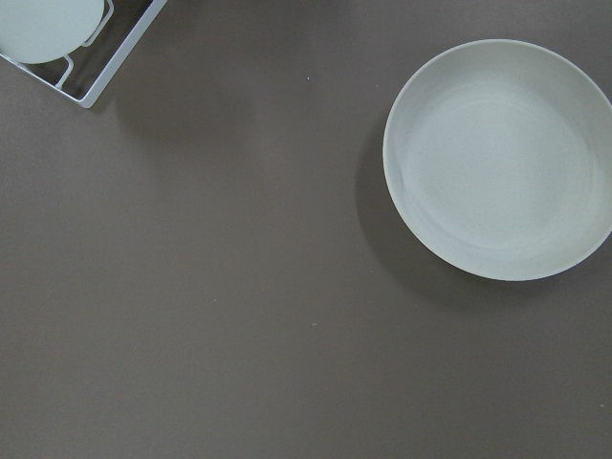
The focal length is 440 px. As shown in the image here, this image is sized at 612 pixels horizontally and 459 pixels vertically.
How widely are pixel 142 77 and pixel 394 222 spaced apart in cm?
24.7

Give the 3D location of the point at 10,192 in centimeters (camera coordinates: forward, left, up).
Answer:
(36.3, 24.2, 3.2)

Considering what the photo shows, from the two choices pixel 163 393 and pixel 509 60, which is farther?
pixel 509 60

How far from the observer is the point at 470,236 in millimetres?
370

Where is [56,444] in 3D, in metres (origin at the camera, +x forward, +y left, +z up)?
(0.341, 0.192, -0.163)

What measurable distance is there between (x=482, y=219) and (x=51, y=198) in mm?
357

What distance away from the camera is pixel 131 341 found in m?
0.35

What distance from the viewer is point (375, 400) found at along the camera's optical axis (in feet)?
1.15

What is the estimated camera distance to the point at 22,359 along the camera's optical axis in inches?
13.68

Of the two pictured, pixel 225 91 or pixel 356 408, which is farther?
pixel 225 91

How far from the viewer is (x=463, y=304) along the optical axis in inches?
14.31

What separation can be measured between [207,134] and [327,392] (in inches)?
9.16

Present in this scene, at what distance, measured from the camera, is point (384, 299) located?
0.36m

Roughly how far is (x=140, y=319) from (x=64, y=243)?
8.8 centimetres

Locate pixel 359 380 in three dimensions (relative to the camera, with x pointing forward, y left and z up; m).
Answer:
(0.353, -0.042, -0.118)

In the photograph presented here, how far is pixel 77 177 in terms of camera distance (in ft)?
1.20

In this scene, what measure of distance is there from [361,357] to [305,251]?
9.6cm

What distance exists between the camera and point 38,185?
36.5 centimetres

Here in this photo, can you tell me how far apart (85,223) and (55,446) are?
17.4 cm

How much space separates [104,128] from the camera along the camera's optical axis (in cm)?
37.2

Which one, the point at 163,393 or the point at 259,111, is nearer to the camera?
the point at 163,393
